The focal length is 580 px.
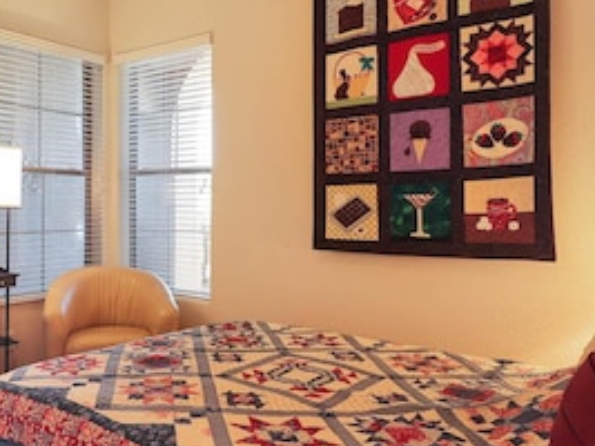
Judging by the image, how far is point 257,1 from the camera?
336 centimetres

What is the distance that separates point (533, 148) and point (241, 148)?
152 cm

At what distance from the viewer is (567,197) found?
2.64 m

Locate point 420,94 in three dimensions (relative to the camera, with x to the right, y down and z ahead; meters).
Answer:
(0.53, -0.60, 2.85)

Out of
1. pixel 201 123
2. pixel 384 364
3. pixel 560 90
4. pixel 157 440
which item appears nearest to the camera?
pixel 157 440

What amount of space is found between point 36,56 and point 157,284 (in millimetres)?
1727

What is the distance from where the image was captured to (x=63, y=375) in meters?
1.78

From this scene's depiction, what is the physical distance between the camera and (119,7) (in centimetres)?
394

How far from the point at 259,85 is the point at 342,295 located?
1.27m

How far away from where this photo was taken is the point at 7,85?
340cm

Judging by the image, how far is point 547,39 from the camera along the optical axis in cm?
261

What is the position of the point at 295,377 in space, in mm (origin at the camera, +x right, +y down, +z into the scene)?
(-30, 507, 1959)

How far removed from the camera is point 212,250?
11.7 feet

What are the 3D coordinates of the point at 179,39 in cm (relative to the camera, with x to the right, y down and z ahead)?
(-79, -119, 365)

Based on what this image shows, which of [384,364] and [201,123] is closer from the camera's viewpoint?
[384,364]

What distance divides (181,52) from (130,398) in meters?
2.64

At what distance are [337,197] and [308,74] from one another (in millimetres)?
692

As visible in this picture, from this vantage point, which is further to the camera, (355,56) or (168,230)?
(168,230)

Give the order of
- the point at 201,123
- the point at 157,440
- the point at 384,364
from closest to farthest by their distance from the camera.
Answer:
the point at 157,440 → the point at 384,364 → the point at 201,123

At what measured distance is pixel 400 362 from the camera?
2237 mm

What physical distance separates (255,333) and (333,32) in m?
1.60

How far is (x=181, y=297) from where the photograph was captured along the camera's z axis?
372 cm

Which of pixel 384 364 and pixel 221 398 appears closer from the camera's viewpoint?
pixel 221 398
